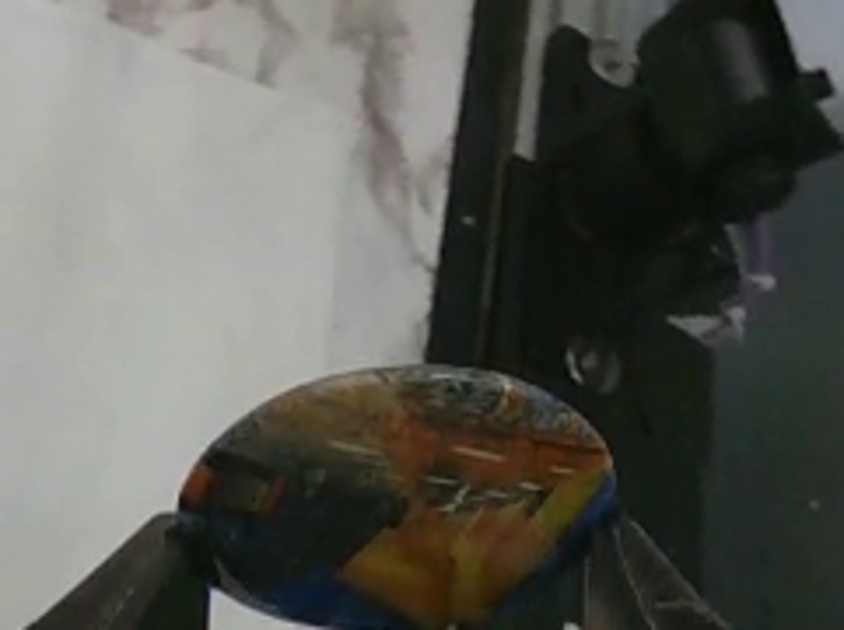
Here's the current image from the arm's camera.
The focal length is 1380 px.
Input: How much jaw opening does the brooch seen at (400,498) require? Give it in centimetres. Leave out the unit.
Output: 4.3
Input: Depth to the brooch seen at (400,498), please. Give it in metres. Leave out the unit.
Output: 0.132
